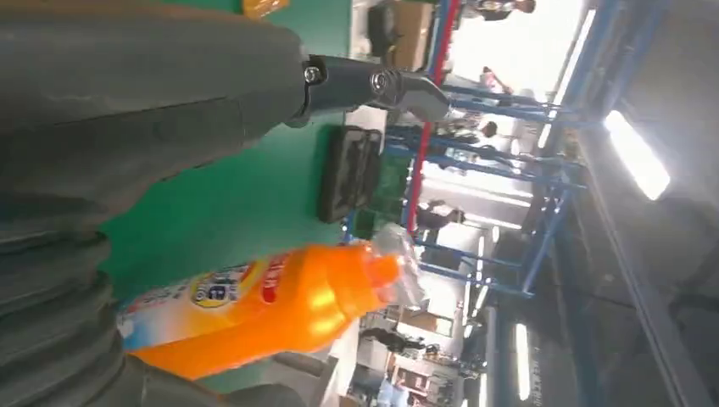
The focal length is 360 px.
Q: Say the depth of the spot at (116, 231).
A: 13.8 inches, roughly.
